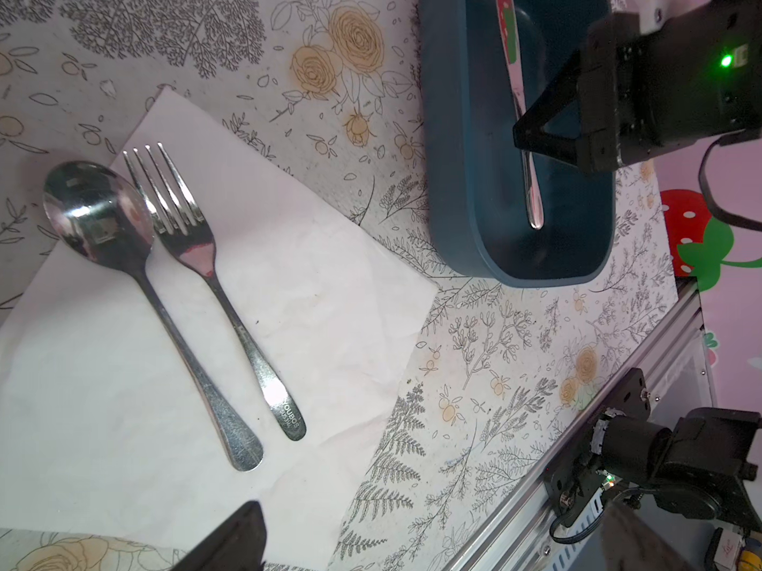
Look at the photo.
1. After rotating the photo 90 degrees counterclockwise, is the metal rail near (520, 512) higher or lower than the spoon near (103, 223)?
Higher
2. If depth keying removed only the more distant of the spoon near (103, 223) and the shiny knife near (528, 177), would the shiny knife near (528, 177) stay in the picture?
No
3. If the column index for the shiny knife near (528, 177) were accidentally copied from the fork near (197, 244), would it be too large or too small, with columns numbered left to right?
Too small
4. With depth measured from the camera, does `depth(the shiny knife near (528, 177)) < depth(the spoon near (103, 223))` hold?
No
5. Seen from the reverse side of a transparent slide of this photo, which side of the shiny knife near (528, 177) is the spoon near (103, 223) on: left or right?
Right
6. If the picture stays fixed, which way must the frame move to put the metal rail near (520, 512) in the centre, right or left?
Right
